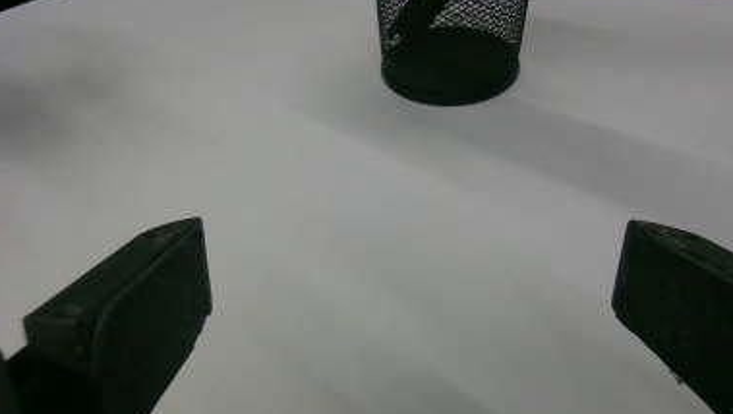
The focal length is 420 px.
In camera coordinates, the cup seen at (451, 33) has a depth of 20.3 cm.
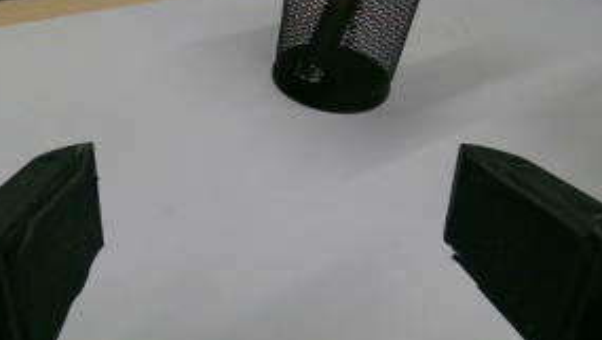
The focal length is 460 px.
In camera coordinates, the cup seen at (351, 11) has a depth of 25.9 cm.
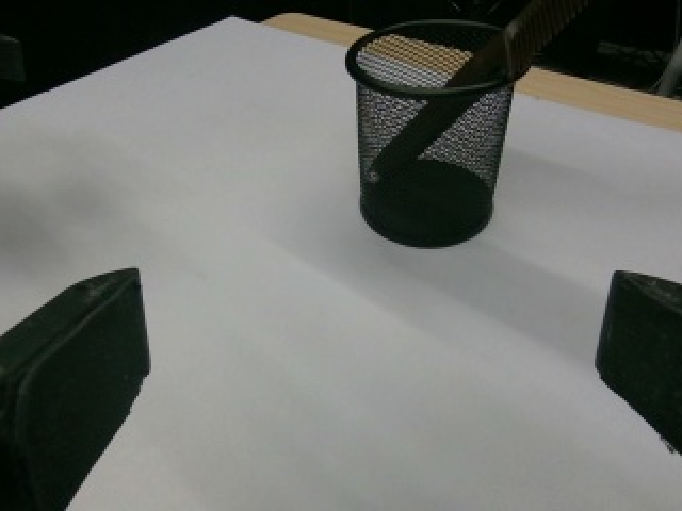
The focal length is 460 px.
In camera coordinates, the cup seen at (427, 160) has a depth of 23.1 cm.
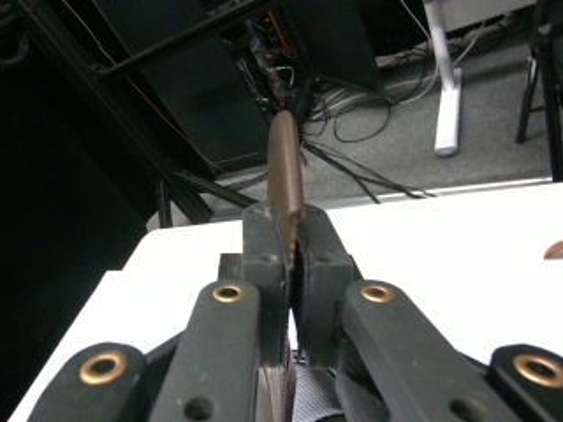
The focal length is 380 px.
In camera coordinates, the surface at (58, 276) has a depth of 123.2 cm.
